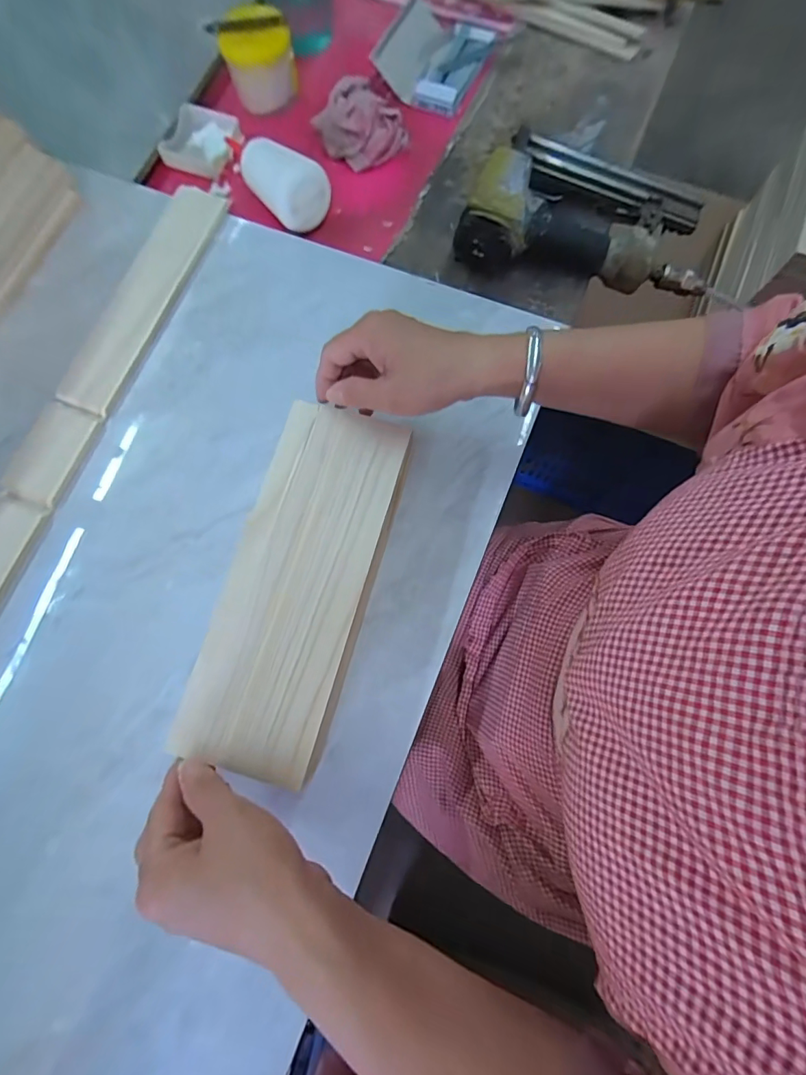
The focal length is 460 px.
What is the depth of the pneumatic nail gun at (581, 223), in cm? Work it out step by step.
Edge pixels: (453, 249), (707, 287)
Physical span ≈ 26.1 cm
Apparent span = √((707 - 453)² + (287 - 249)²) = 257 px
Depth = focal length · physical span / apparent span = 460 · 26.1 / 257 = 46.7 cm
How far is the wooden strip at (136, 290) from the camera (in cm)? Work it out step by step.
Edge pixels: (207, 193), (77, 409)
Physical span ≈ 26.0 cm
Apparent span = √((207 - 77)² + (409 - 193)²) = 252 px
Depth = focal length · physical span / apparent span = 460 · 26.0 / 252 = 47.5 cm
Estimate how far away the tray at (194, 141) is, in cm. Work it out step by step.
Edge pixels: (162, 139), (230, 159)
Physical span ≈ 8.4 cm
Apparent span = √((230 - 162)² + (159 - 139)²) = 71 px
Depth = focal length · physical span / apparent span = 460 · 8.4 / 71 = 54.4 cm
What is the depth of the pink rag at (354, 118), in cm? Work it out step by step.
Edge pixels: (336, 83), (405, 149)
Physical span ≈ 10.8 cm
Apparent span = √((405 - 336)² + (149 - 83)²) = 95 px
Depth = focal length · physical span / apparent span = 460 · 10.8 / 95 = 52.3 cm
